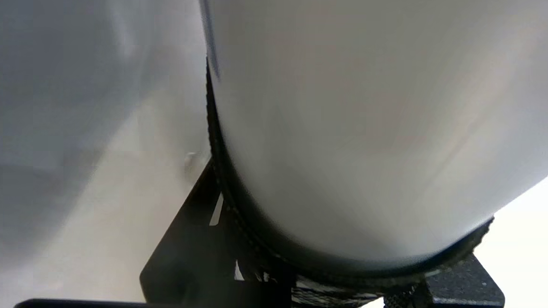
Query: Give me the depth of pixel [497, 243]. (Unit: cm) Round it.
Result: From the lens, pixel [497, 243] is about 24 centimetres away.
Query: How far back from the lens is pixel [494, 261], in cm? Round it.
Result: From the viewpoint of this photo, pixel [494, 261] is 23 centimetres away.
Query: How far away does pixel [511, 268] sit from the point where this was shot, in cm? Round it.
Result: The z-distance from the camera to pixel [511, 268] is 24 centimetres.
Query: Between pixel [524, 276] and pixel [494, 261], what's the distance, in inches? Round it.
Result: A straight line from pixel [524, 276] to pixel [494, 261] would be 1 inch long.
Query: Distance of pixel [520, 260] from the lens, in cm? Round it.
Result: From where the picture was taken, pixel [520, 260] is about 24 centimetres away.
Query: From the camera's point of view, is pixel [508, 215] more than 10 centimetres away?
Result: yes
